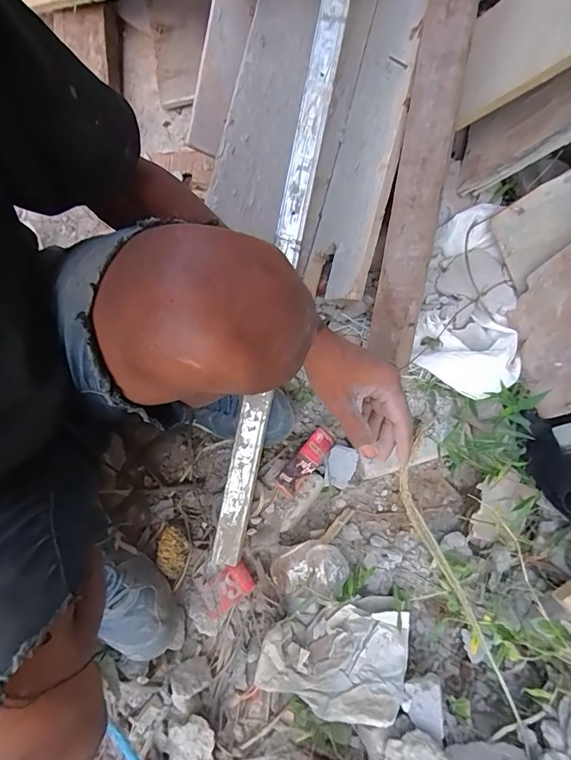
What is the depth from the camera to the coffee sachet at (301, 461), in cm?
57.7
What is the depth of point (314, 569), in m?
0.516
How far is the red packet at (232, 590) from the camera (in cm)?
55.3
